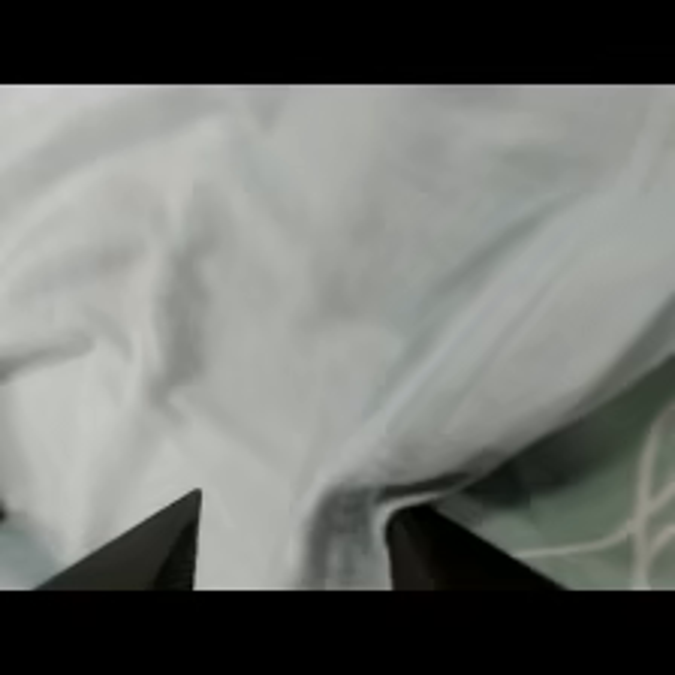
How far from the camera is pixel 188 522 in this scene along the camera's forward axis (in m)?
0.17

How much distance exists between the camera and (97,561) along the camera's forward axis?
0.14m

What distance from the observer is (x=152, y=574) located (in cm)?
14.4

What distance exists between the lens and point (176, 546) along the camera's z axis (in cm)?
16.3

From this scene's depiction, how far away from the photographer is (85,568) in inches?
5.47
